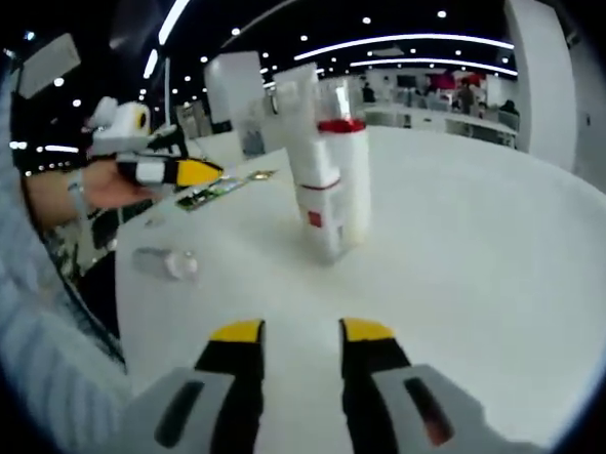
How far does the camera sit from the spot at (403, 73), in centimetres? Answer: 372.8 centimetres.
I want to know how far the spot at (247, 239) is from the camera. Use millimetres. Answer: 274 millimetres.
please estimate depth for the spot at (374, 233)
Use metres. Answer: 0.243 metres.
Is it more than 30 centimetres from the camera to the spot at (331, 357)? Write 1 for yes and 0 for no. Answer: 0
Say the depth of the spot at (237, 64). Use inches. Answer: 129.3 inches.
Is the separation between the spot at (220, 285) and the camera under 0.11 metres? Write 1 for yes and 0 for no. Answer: 0
